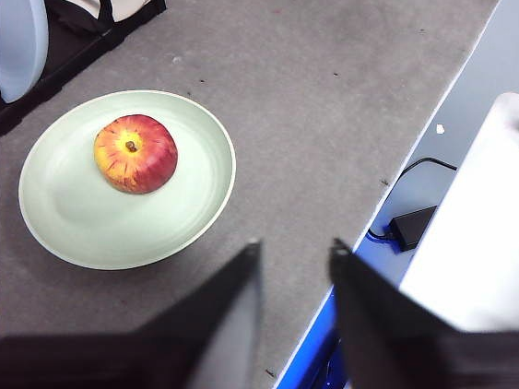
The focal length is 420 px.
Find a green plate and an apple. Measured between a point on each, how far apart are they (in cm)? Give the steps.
Green plate: pixel (98, 227), depth ≈ 39.7 cm
Apple: pixel (135, 149), depth ≈ 37.8 cm
Offset across the image ≈ 8.3 cm
Depth offset = 39.7 − 37.8 = 1.9 cm
Straight-line distance = √(offset across the image² + depth offset²) = √(8.3² + 1.9²) = 8.5 cm
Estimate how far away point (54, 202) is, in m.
0.405
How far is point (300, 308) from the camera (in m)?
0.375
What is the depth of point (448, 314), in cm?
38.2
